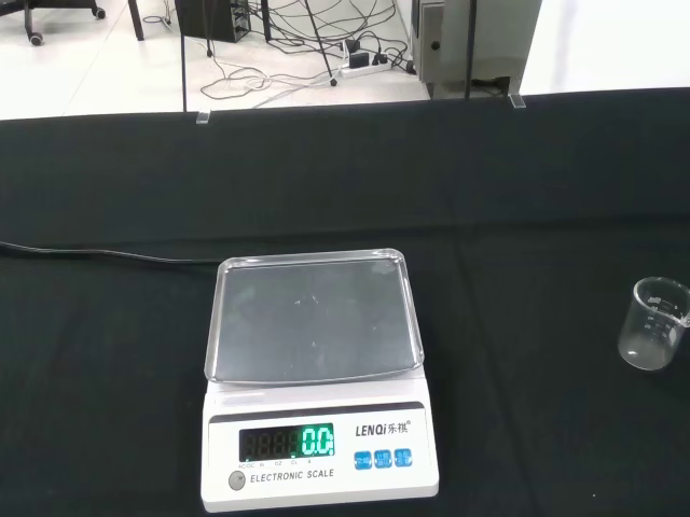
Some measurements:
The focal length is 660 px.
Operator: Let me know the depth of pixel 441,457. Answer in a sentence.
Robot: Its depth is about 569 mm.
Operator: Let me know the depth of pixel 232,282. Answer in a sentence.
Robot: Its depth is about 637 mm.
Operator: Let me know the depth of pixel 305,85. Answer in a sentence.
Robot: Its depth is about 2756 mm.
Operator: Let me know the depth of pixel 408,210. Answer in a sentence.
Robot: Its depth is about 840 mm.
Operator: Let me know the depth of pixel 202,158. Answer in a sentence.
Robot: Its depth is about 937 mm.
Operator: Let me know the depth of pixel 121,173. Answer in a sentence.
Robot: Its depth is about 911 mm.
